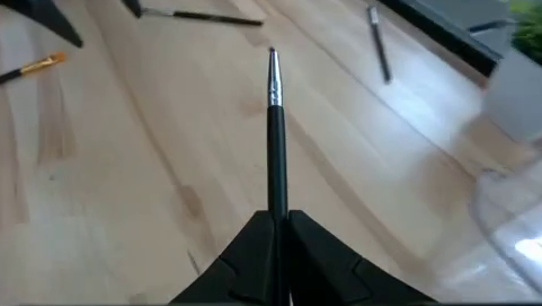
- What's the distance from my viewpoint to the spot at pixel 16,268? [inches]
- 8.5 inches from the camera.
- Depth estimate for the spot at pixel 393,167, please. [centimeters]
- Somewhere near 30.5 centimeters.
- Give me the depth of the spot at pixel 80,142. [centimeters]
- The camera is 28.8 centimeters from the spot at pixel 80,142.
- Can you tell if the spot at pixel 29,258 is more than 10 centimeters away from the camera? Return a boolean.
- true
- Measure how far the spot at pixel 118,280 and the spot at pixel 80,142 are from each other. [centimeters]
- Estimated: 12.6 centimeters.
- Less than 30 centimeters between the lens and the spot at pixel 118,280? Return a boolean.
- true
